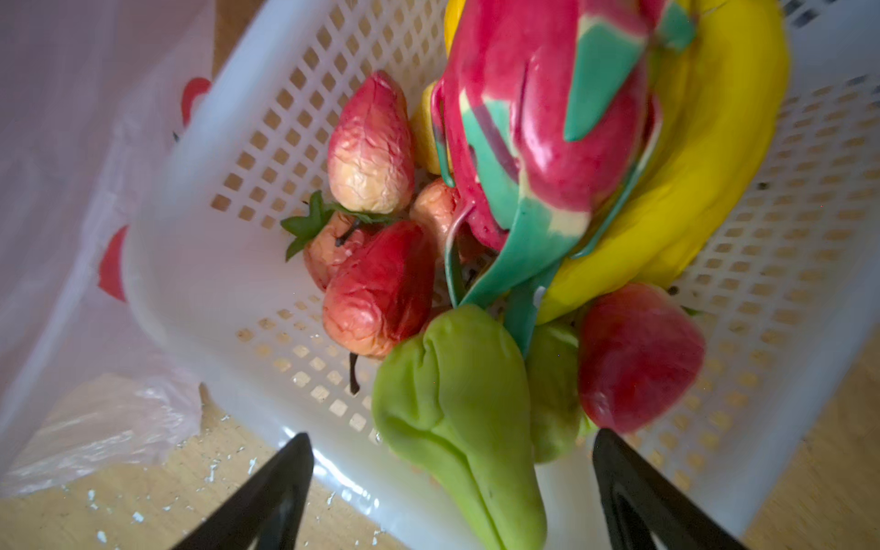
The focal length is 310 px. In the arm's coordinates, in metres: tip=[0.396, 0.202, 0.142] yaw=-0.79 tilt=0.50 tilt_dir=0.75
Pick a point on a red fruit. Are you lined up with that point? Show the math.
Red fruit: pixel (643, 344)
Where the gripper would land: (445, 424)
Gap right in the image ≈ 0.090 m
Gap up in the image ≈ 0.020 m
Image right, in the arm's axes = (cos(yaw), sin(yaw)) = (cos(-0.79), sin(-0.79)) = (0.704, -0.710)
Image up, in the arm's axes = (-sin(yaw), cos(yaw)) = (0.710, 0.704)
Move = gap right × image right + gap up × image up = 0.090 × (0.704, -0.710) + 0.020 × (0.710, 0.704) = (0.078, -0.050) m
New position = tip + move = (0.396, 0.202) + (0.078, -0.050) = (0.474, 0.152) m
Length of the move = √(0.078² + (-0.050)²) = 0.093 m
Lined up (within 0.02 m)? 0.093 ≥ 0.02, so no
